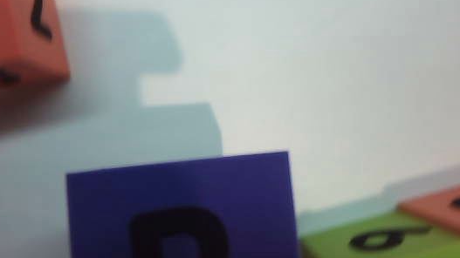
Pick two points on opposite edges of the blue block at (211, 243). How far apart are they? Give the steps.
Actual size ≈ 4.8 cm
Edge pixels: (72, 252), (296, 239)
Size in pixels = √((296 - 72)² + (252 - 239)²) = 224 px
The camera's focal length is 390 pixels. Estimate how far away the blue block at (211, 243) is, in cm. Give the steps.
Distance = focal length · actual size / size in pixels = 390 · 4.8 / 224 = 8.4 cm
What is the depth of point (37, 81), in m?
0.166
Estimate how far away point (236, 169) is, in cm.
9.0
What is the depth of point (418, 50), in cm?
19.2
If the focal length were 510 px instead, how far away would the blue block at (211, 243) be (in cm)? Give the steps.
Distance = focal length · actual size / size in pixels = 510 · 4.8 / 224 = 10.9 cm
